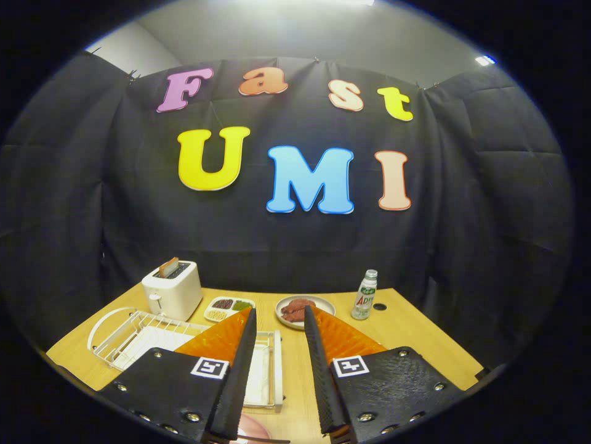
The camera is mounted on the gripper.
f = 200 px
Operator: If I'm looking through this camera, how far away is the small bottle at 364,295 (cm)? Format: JSON
Robot: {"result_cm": 53.6}
Operator: Relative to the camera, is the wooden table at 412,332 nearer than the divided snack tray at 228,306? Format: JSON
Robot: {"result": true}
Operator: Estimate depth: the toaster at 173,290. [cm] Format: JSON
Robot: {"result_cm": 42.5}
Operator: Given point 211,317 and point 200,151, return the one farther from the camera. Format: JSON
Robot: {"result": "point 200,151"}
Operator: Please determine how far apart the small bottle at 364,295 and the wooden table at 412,332 are. [cm] Format: JSON
Robot: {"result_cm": 22.2}
Operator: Does the camera see point 176,170 at a greater distance than point 396,174? Format: JSON
Robot: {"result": false}
